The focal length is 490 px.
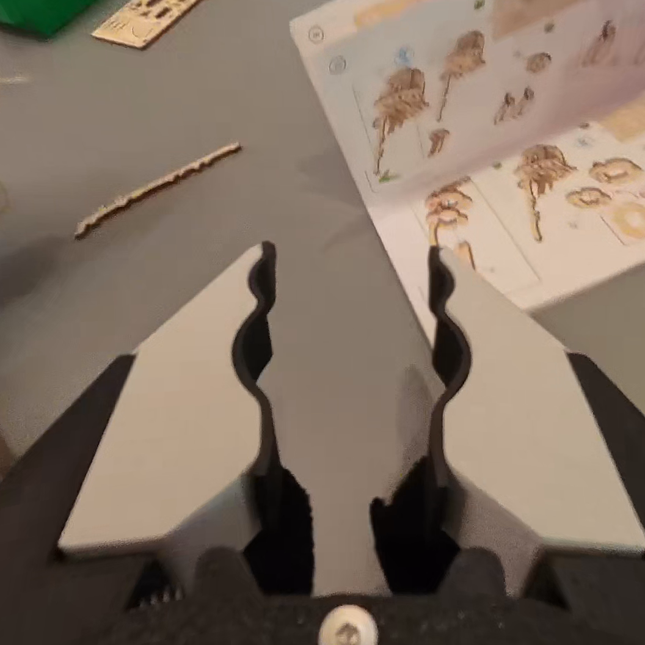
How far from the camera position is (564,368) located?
8.7 cm

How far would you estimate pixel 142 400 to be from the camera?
86 mm

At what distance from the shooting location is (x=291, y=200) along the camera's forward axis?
0.887 ft

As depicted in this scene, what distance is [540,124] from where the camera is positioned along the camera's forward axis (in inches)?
8.73

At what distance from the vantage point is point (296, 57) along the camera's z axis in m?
0.342

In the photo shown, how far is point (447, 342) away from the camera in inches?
3.98

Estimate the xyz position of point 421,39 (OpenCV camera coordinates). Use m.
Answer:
(0.038, -0.106, 0.177)

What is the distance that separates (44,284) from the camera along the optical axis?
1.001 feet

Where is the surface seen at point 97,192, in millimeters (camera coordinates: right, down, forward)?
(-150, -89, 339)

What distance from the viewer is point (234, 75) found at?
35.7 centimetres

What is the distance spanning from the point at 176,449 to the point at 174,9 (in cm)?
48.8

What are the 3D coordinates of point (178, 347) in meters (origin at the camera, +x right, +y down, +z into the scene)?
(-0.027, 0.004, 0.097)

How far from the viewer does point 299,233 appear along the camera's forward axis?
255 mm
